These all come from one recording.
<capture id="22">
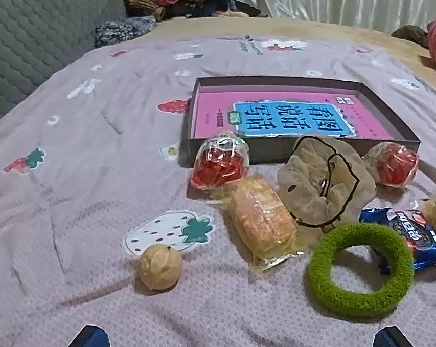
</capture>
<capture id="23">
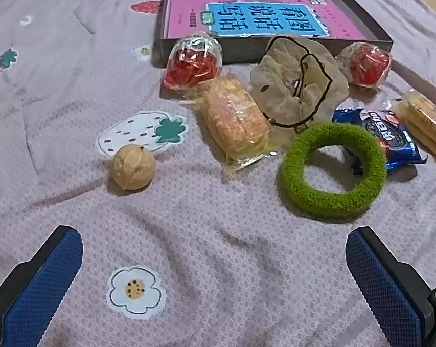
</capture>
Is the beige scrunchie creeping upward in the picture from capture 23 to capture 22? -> No.
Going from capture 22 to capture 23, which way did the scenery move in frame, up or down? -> Up.
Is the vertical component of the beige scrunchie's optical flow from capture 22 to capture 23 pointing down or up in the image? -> Up.
